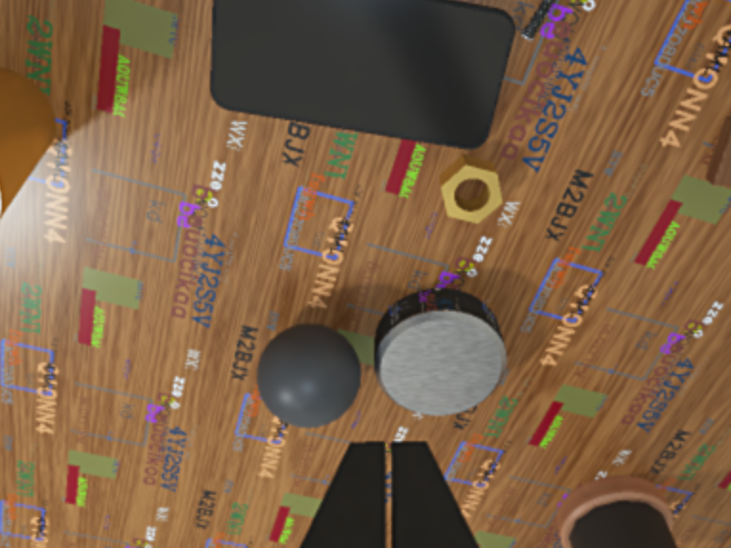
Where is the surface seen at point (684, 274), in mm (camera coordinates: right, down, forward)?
(205, 0, 434)

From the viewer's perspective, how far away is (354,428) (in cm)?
50.4

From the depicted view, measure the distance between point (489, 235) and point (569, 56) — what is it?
112 mm

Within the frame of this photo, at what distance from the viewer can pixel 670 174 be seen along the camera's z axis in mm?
400

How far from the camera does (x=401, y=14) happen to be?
13.83 inches

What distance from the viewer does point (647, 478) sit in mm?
528

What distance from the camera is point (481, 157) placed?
39.7 centimetres

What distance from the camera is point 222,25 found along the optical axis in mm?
356

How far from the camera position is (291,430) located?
1.660ft

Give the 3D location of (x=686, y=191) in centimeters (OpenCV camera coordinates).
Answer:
(19.2, -4.9, 40.5)

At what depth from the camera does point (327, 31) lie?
1.169 ft
